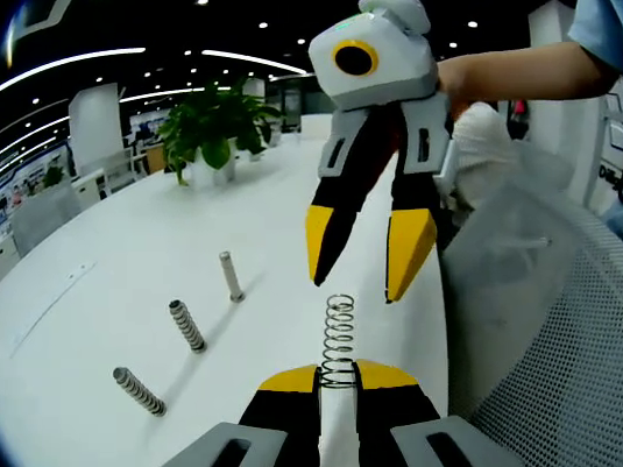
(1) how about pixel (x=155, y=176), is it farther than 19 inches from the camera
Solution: yes
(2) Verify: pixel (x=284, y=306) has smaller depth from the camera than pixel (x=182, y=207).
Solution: yes
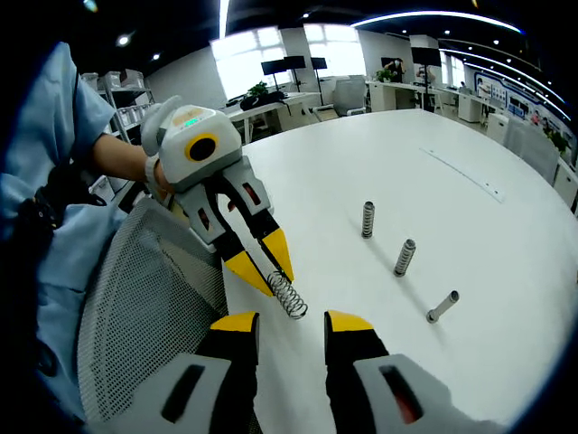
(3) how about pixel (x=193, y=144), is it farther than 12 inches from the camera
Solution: no
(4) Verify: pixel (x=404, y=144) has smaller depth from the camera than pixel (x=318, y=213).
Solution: no
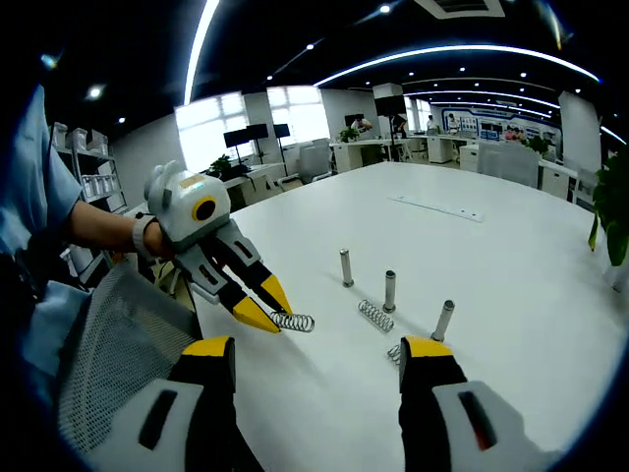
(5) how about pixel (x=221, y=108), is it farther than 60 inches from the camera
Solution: yes
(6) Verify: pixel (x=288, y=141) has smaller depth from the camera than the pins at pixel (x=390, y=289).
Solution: no
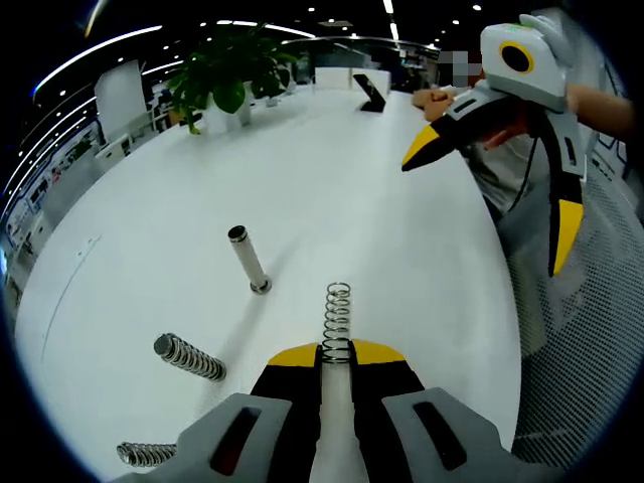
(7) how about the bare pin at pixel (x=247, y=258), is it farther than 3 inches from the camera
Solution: yes
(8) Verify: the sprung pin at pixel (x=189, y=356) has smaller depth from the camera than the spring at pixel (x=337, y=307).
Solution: yes
